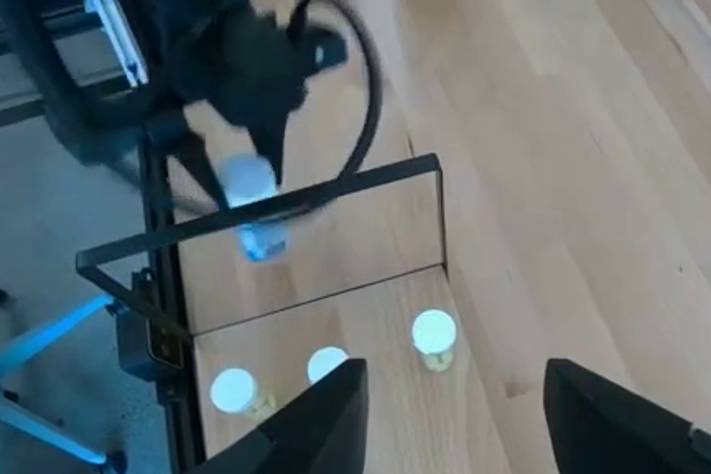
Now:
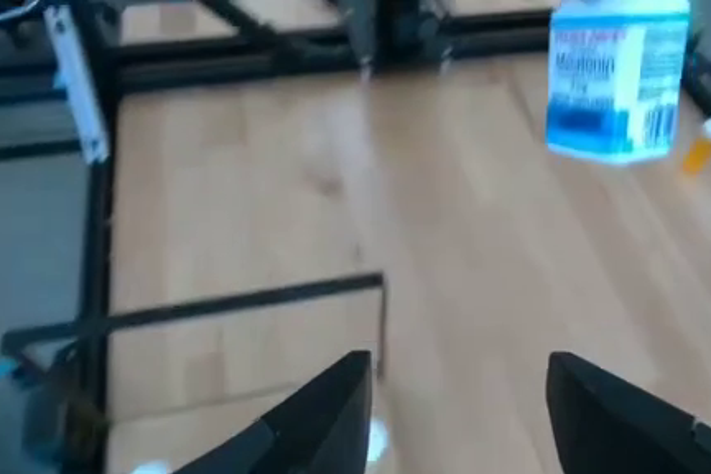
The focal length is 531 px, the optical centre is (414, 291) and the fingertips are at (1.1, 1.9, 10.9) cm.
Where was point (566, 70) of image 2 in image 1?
out of view
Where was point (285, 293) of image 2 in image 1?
[339, 187]
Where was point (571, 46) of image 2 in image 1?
out of view
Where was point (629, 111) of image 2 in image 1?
out of view
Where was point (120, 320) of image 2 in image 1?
[186, 227]
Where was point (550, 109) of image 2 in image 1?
out of view
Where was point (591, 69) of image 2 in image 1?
out of view
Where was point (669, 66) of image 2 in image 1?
out of view
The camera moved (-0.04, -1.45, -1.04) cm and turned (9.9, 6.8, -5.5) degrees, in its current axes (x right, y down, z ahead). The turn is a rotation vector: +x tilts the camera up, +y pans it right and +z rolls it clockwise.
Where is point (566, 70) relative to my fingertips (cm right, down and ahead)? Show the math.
In image 1: out of view, so can't triangulate
Depth ≈ 21.2 cm
Right of the camera = (x - centre x) · depth / focal length = (566 - 414) · 21.2 / 531 = 6.1 cm
Down from the camera = (y - centre y) · depth / focal length = (70 - 291) · 21.2 / 531 = -8.8 cm
From the fingertips = (right, down, depth) - fingertips = (6.1, -8.8, 21.2) - (1.1, 1.9, 10.9) = (5.0, -10.7, 10.3) cm
Would closing now pinch that exact spot? no
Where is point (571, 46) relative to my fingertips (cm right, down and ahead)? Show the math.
In image 1: out of view, so can't triangulate
Depth ≈ 20.8 cm
Right of the camera = (x - centre x) · depth / focal length = (571 - 414) · 20.8 / 531 = 6.1 cm
Down from the camera = (y - centre y) · depth / focal length = (46 - 291) · 20.8 / 531 = -9.6 cm
From the fingertips = (right, down, depth) - fingertips = (6.1, -9.6, 20.8) - (1.1, 1.9, 10.9) = (5.0, -11.5, 9.9) cm
Would closing now pinch that exact spot? no
